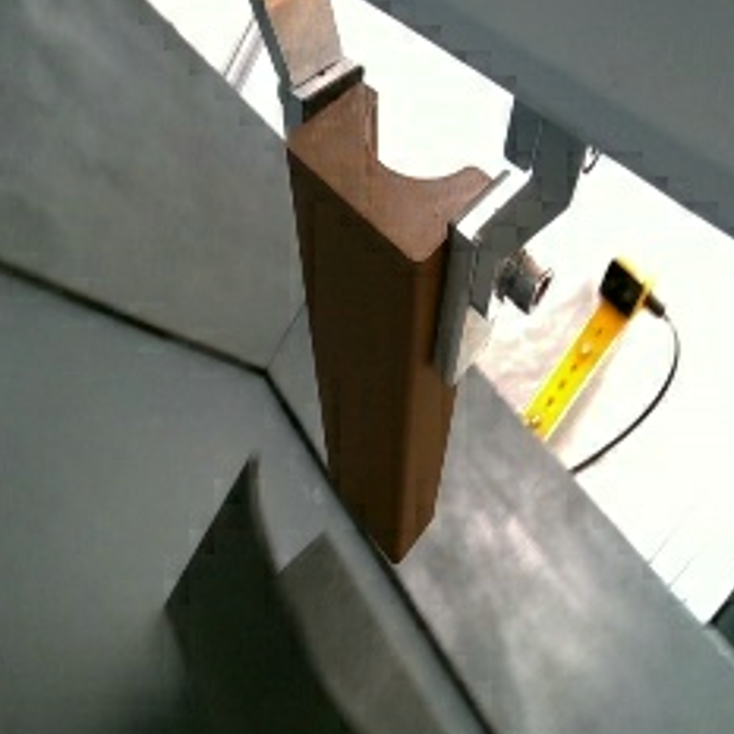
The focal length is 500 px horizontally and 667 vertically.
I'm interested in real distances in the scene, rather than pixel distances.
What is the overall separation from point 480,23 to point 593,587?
0.437 meters

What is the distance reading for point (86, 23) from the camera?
0.367 metres

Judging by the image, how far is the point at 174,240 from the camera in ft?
1.404

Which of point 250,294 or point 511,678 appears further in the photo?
point 250,294

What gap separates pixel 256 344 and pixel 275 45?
0.402 metres

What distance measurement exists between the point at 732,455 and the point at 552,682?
11.18 inches

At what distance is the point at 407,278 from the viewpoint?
0.363ft

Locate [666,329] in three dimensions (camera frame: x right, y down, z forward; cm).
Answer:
(34.0, -3.2, 56.4)

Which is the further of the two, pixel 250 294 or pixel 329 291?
pixel 250 294

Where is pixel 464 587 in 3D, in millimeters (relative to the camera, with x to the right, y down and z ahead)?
(83, 141, 418)

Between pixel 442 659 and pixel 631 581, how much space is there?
183 millimetres

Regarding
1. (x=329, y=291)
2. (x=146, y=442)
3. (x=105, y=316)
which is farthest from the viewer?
(x=105, y=316)

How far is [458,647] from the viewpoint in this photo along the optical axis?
0.391 metres

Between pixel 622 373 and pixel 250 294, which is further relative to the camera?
pixel 622 373

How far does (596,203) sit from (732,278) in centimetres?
15.6

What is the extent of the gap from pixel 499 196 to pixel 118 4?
0.409 metres

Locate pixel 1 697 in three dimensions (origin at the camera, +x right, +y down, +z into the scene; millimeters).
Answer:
(-123, 84, 161)

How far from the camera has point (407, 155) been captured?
754 millimetres

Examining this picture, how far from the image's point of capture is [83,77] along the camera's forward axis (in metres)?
0.363

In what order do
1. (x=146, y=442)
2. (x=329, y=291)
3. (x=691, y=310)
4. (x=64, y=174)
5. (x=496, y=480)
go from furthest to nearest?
1. (x=691, y=310)
2. (x=496, y=480)
3. (x=64, y=174)
4. (x=146, y=442)
5. (x=329, y=291)

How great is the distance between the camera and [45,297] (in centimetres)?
33.5

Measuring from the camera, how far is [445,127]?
2.416ft

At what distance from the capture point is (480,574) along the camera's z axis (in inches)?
16.74
